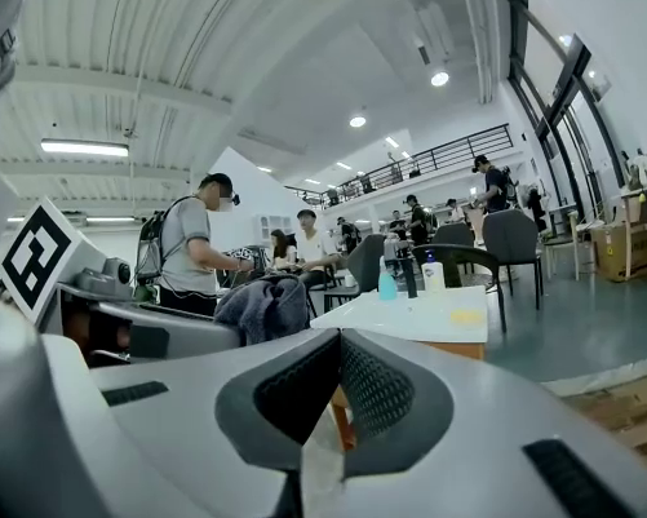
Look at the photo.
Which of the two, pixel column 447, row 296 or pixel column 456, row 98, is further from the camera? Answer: pixel column 456, row 98
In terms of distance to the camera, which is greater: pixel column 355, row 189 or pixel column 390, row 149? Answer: pixel column 355, row 189
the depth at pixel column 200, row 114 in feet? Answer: 5.2 ft
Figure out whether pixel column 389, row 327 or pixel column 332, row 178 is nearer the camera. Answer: pixel column 389, row 327
